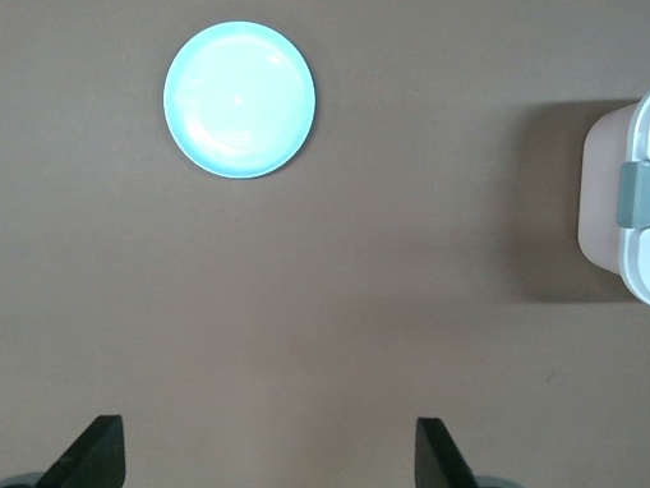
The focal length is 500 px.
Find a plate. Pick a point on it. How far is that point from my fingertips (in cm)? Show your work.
Where the fingertips would meet: at (269, 445), depth ≈ 16.4 cm
Plate: at (238, 92), depth ≈ 61.3 cm
Forward = object depth − fingertip depth = 61.3 − 16.4 = 44.9 cm
Right of the fingertips ≈ -6.7 cm
Down from the fingertips ≈ -26.8 cm
Total distance = √(forward² + right² + down²) = √(44.9² + (-6.7)² + (-26.8)²) = 52.7 cm
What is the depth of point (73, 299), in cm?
66.2
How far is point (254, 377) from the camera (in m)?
0.675
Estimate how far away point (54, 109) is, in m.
0.623
